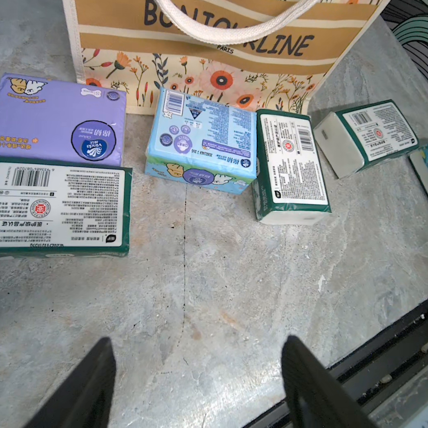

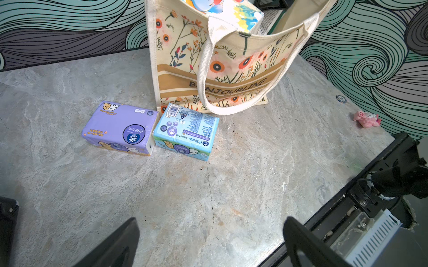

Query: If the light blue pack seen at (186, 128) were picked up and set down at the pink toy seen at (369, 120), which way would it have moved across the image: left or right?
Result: right
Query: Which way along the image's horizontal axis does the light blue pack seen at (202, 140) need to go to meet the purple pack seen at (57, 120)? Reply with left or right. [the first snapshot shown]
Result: left
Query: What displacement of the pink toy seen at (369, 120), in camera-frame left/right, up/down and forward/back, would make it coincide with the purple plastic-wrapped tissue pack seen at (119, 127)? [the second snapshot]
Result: left by 745 millimetres / down by 34 millimetres / back by 178 millimetres
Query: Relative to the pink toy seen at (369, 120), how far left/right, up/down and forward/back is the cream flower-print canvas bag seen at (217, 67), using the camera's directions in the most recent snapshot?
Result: left by 528 millimetres / up by 74 millimetres / back by 219 millimetres
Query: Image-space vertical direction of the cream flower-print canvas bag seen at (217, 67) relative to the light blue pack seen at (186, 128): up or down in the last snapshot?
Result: up
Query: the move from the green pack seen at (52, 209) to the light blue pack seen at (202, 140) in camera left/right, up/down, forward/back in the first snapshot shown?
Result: right by 144 millimetres / up by 72 millimetres / forward by 68 millimetres
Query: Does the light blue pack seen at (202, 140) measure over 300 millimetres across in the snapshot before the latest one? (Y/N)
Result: N
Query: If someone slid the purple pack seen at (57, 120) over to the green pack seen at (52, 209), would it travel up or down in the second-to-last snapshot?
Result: down
